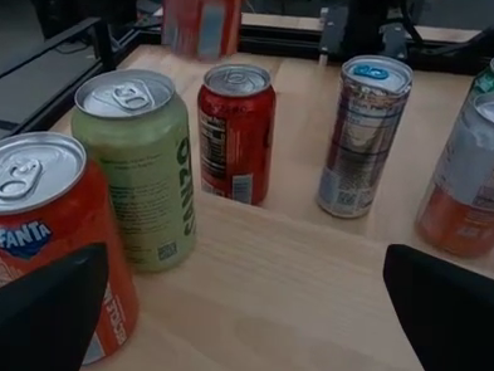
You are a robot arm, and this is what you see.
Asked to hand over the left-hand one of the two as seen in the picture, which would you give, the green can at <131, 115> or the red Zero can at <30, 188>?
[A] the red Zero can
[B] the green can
A
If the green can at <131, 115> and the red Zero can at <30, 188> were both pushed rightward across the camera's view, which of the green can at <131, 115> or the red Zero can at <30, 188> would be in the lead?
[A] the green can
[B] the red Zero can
A
